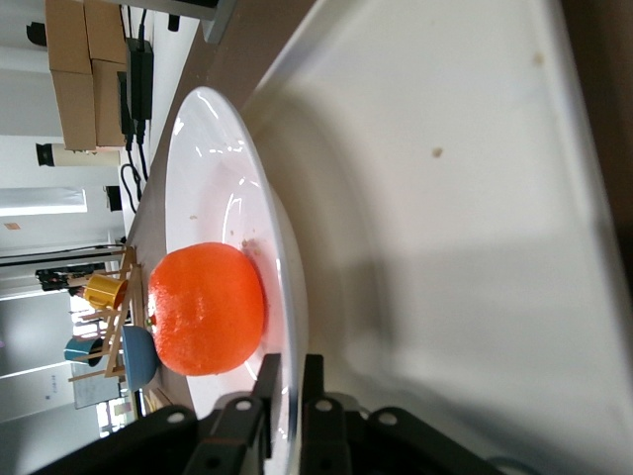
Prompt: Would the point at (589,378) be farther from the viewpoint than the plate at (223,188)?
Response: Nope

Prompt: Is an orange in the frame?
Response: Yep

